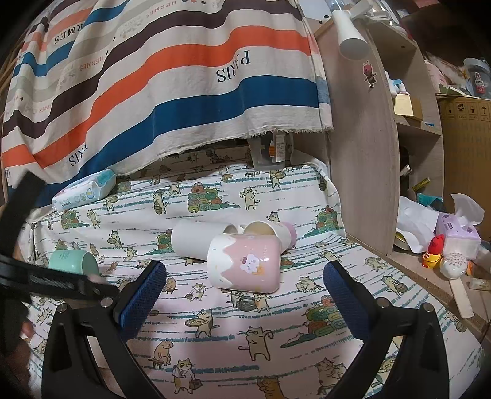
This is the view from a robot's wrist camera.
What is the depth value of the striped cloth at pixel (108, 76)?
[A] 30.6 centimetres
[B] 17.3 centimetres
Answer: [A] 30.6 centimetres
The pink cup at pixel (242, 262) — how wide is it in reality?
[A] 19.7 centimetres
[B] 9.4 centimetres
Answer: [B] 9.4 centimetres
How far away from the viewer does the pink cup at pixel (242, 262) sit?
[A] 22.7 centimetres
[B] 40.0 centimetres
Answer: [A] 22.7 centimetres
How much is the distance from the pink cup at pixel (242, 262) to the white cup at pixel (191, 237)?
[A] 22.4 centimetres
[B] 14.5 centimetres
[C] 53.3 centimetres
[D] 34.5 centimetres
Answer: [B] 14.5 centimetres
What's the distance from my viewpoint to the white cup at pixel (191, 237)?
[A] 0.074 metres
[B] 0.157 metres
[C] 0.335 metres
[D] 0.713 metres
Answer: [C] 0.335 metres
